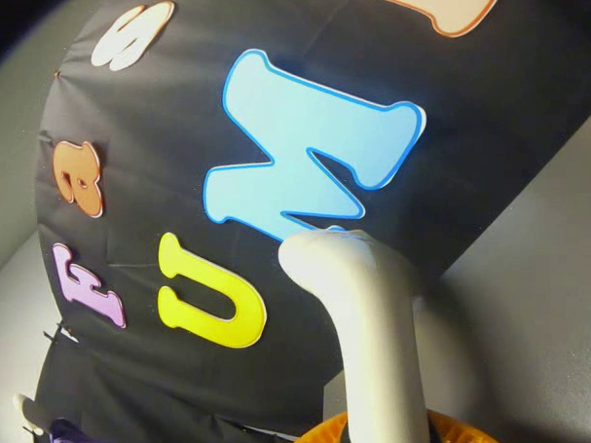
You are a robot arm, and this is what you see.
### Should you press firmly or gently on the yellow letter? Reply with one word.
Gently

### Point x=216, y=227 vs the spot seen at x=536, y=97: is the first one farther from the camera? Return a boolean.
true

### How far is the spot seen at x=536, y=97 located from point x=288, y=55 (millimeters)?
355

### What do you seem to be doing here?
I seem to be reaching a cream-coloured tool or arm towards a large blue letter on a black sheet.

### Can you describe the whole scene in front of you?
A black sheet with visible creases is decorated with colourful cut-out letters in blue, yellow, purple, orange and white. A smooth, rounded cream-coloured object reaches up from the bottom towards the blue letter, with something orange at its base. Plain grey surfaces show around the sheet.

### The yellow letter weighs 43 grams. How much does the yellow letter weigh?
The yellow letter weighs 43 grams.

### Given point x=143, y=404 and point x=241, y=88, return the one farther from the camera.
point x=143, y=404

